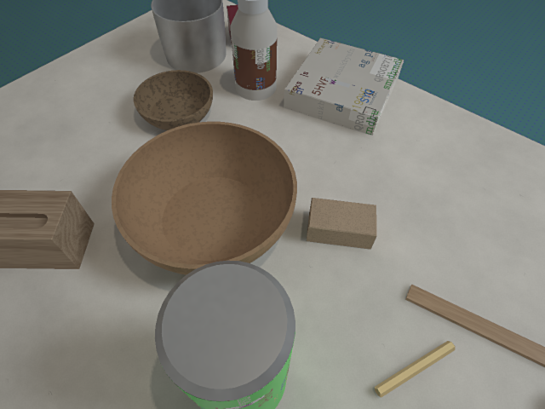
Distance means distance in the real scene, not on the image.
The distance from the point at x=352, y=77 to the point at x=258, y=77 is 11 cm.
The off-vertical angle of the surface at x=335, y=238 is 0°.
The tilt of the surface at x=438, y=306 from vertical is 90°.
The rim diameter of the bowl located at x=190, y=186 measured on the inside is 14 cm.
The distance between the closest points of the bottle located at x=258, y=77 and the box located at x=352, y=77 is 2 cm.
